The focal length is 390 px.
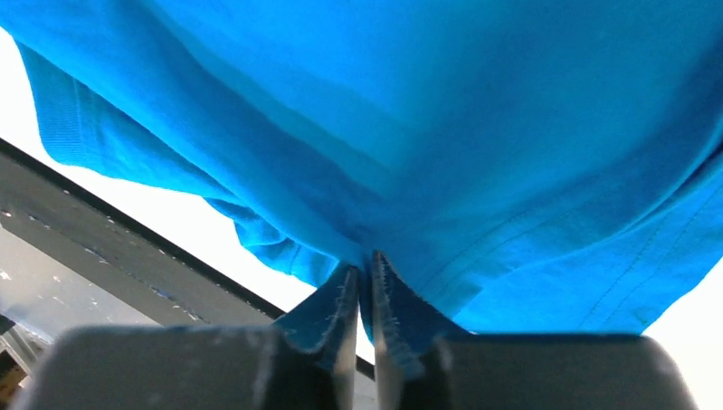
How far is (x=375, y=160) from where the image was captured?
0.14 meters

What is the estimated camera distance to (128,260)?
32.0 cm

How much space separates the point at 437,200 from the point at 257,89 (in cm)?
7.3

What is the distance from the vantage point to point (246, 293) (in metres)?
0.28

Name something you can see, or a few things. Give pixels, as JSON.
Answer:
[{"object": "blue t-shirt", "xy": [455, 119]}]

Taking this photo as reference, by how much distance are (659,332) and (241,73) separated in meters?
0.19

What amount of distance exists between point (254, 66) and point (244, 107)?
0.055 ft

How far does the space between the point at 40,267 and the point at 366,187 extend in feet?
1.49

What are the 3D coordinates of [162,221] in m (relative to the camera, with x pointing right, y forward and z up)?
(-0.128, 0.254, -0.011)

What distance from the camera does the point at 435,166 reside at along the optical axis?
0.13m

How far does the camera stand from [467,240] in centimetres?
13.8

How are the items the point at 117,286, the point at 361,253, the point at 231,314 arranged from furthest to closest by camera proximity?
the point at 117,286
the point at 231,314
the point at 361,253

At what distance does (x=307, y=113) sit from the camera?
135 mm

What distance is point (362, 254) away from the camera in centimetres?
15.0

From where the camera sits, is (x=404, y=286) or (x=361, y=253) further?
(x=361, y=253)

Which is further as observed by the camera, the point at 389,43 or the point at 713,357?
the point at 713,357

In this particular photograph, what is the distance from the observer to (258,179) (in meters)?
0.15

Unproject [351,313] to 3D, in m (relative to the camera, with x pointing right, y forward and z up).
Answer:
(-0.002, 0.086, -0.024)
